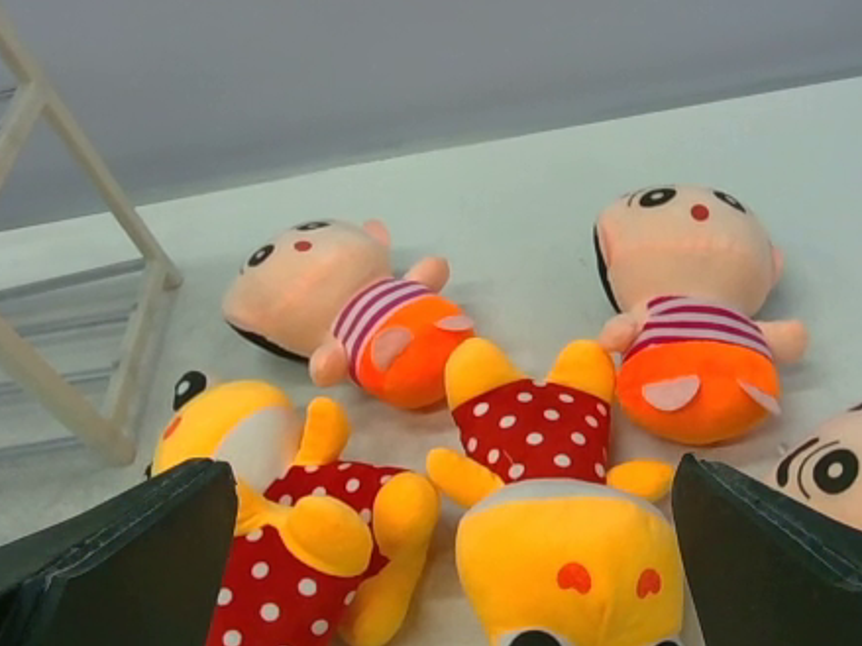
1. Loading items starting from the right side of the image, is the yellow-orange stuffed toy seen at (568, 556) loaded before or after the yellow toy seen at (332, 533)?
before
2. Which sideways error, left or right from the camera's view, does the gripper have when the yellow toy seen at (332, 533) is the reference?
right
3. To drag the red dotted dress seen at (281, 607) away from the yellow-orange stuffed toy seen at (568, 556), should I pull it rightward in the picture?
no
4. Suppose I mirror this picture across its horizontal axis. Would the red dotted dress seen at (281, 607) then appear on the left or right?
left
